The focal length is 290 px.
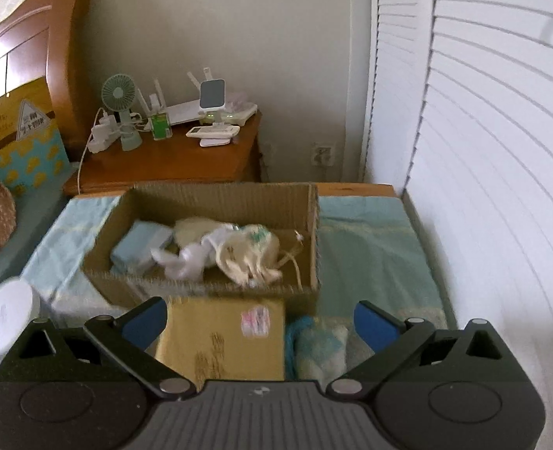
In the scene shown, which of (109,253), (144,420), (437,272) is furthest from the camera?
(437,272)

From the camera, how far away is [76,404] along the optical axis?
0.040m

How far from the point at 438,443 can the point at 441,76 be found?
1.228 ft

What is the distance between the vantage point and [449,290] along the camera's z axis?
0.932 ft

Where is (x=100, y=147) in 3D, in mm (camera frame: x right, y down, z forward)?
(-507, -231, 713)

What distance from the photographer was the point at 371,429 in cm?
4.2

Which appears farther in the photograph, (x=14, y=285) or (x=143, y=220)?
(x=143, y=220)

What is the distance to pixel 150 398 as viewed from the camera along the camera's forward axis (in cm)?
5.0

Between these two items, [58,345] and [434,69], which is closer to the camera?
[58,345]

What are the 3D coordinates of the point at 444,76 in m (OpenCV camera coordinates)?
(0.205, -0.181, 0.276)

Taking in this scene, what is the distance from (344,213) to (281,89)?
1.991ft

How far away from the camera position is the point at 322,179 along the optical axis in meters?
1.034

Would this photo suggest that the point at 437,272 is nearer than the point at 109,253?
No

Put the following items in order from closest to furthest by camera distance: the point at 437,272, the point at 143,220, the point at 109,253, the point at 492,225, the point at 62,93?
the point at 492,225, the point at 109,253, the point at 437,272, the point at 143,220, the point at 62,93

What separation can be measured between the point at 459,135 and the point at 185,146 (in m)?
0.603

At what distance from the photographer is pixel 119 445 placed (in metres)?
0.034

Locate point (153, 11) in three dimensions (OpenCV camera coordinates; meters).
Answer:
(-0.361, -0.655, 0.650)

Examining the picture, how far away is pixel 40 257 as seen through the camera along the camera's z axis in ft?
1.118

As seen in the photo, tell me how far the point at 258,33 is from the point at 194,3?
0.218 meters

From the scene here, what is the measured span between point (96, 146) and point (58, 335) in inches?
32.79

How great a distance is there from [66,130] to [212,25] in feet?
1.772

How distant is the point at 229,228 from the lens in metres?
0.321

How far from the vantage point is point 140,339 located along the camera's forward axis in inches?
3.67
